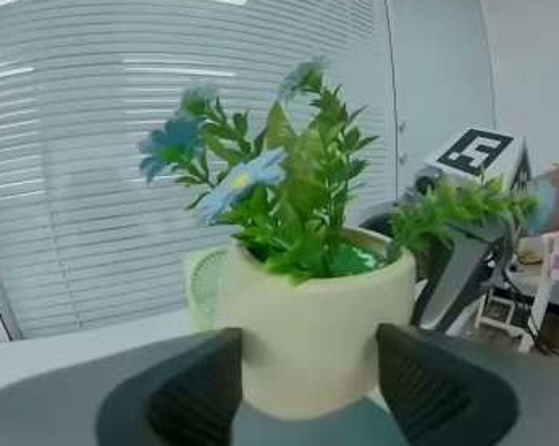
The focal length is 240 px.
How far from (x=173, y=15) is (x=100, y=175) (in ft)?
1.034

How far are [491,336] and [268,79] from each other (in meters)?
1.427

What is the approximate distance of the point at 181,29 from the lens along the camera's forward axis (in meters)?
0.360

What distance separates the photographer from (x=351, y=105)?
1.691ft

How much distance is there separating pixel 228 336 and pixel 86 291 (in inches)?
18.50

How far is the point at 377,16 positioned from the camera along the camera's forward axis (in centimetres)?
49.9

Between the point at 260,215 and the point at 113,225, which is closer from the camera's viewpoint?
the point at 260,215

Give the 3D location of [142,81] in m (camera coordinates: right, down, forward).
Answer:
(-0.240, -0.240, 0.358)

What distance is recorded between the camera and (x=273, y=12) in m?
0.409

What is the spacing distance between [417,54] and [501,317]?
134.5cm

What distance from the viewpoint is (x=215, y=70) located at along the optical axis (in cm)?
39.8

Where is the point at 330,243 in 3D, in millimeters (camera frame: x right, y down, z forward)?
(22, 9, 104)

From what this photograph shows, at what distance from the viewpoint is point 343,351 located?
85 mm

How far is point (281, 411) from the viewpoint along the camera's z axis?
9.4cm

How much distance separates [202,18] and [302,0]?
9.21 inches

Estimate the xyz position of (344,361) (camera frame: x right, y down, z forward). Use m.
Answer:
(0.025, 0.055, 0.086)

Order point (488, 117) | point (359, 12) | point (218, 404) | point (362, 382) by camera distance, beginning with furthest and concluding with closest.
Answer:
point (488, 117), point (359, 12), point (362, 382), point (218, 404)

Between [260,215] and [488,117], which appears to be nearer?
[260,215]

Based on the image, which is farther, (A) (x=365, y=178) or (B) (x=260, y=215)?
(A) (x=365, y=178)

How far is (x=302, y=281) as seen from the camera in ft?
0.272

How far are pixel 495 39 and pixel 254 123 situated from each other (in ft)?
4.423

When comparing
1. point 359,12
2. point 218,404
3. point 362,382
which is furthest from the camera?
point 359,12

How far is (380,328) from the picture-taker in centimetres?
8.5
